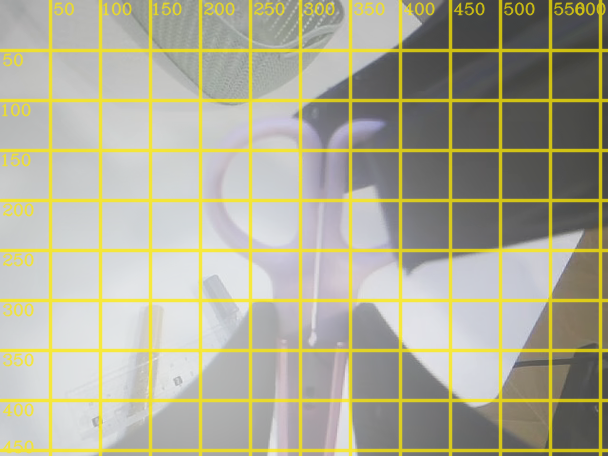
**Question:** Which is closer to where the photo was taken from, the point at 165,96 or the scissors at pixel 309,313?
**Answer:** The scissors at pixel 309,313

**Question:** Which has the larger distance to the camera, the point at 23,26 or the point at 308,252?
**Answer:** The point at 23,26

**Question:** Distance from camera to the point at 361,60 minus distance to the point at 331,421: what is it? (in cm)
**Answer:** Approx. 47cm

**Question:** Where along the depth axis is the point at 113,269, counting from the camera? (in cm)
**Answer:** Approx. 32cm

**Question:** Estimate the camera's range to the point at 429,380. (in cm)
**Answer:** Approx. 8cm

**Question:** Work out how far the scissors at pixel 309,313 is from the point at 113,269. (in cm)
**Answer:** Approx. 25cm

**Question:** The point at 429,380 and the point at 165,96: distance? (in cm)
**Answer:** Approx. 39cm

